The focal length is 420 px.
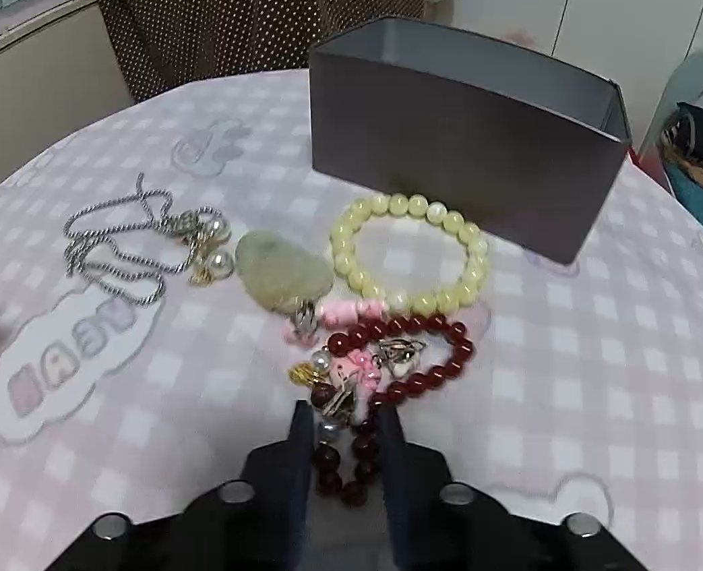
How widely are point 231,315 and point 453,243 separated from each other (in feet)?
0.33

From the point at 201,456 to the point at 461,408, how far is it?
87mm

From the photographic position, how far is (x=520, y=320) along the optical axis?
6.18 inches

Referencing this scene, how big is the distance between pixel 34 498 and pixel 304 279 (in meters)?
0.13

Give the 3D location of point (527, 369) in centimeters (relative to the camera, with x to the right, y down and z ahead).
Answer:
(6.6, 3.0, 14.3)

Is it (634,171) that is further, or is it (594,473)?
(634,171)

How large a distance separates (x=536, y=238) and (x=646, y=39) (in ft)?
4.05

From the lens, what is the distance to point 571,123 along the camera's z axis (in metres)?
0.13

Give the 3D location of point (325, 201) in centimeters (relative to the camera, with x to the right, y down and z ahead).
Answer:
(-1.3, -4.1, 19.9)

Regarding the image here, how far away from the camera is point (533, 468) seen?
0.12m

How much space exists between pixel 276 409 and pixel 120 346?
0.226ft

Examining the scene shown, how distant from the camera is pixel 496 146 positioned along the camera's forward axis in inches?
6.14

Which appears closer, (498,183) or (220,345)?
(220,345)

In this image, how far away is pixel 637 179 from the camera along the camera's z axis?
0.778 feet

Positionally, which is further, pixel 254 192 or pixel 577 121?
pixel 254 192

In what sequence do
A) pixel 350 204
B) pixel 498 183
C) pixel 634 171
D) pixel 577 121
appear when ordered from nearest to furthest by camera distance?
pixel 577 121
pixel 498 183
pixel 350 204
pixel 634 171

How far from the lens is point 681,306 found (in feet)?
0.54

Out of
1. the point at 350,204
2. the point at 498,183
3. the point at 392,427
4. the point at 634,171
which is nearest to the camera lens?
the point at 392,427

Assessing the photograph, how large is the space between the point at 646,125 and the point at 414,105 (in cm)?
131.9

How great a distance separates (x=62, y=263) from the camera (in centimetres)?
17.1

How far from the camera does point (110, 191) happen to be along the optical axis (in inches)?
8.16

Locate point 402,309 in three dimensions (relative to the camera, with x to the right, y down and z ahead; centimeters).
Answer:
(1.9, 0.9, 15.4)

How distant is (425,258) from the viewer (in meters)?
0.18
